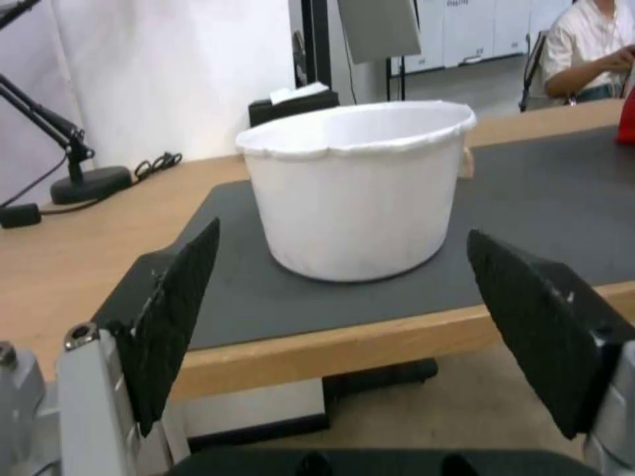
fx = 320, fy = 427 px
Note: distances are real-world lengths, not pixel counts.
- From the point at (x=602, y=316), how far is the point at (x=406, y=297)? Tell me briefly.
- Just about 0.192 m.
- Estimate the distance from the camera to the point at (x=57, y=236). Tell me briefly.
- About 0.488 m.
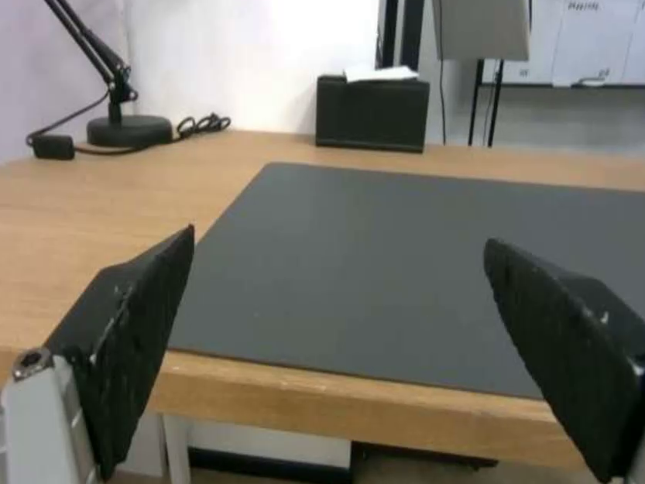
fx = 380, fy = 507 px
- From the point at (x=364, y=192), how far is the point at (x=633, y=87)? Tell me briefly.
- Just about 3.193 m.
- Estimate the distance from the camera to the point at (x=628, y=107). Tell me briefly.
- About 2.837 m.
